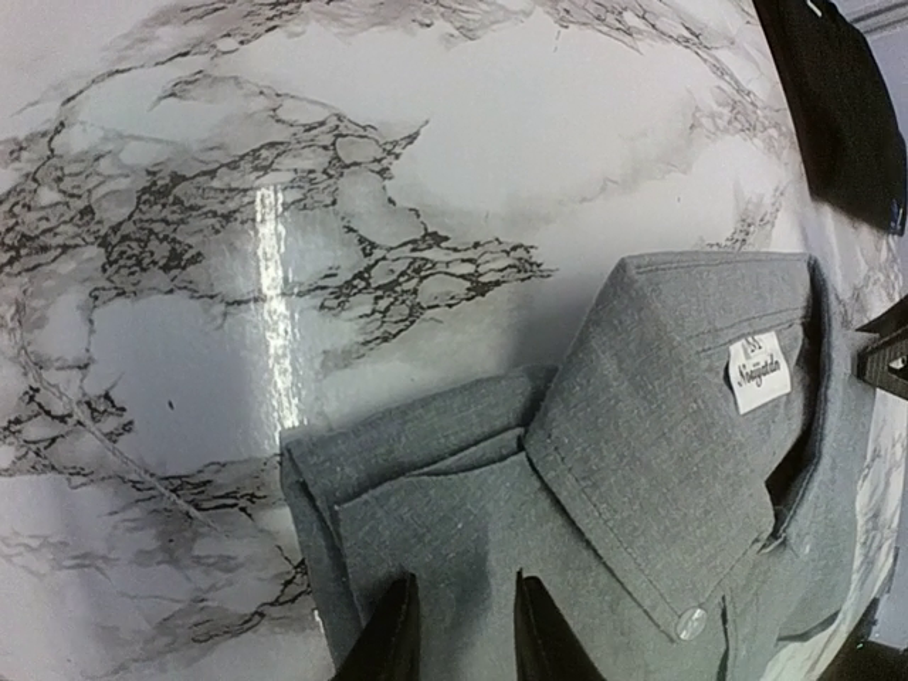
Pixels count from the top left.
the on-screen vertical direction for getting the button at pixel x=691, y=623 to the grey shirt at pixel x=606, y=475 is up
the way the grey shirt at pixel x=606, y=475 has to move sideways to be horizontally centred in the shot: left.
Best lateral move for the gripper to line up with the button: right.
